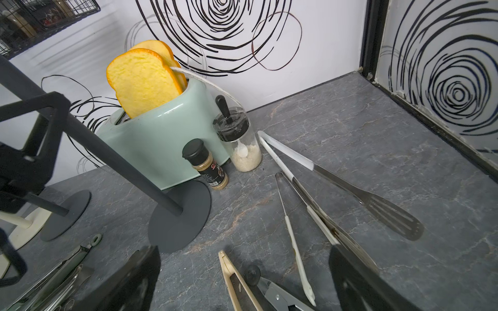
A gripper heading camera-right to come level with the mint-green toaster at (149, 138) halts here. Which error is this, stopped short or overshot?
Answer: overshot
Camera's-eye view: which sideways move, right or left, would carry the gripper clear of the mint-green toaster at (149, 138)?
Answer: right
If the dark rack at (61, 12) swapped spots with whatever lies at the centre of the frame, would the dark rack at (61, 12) head left or right?
Answer: right
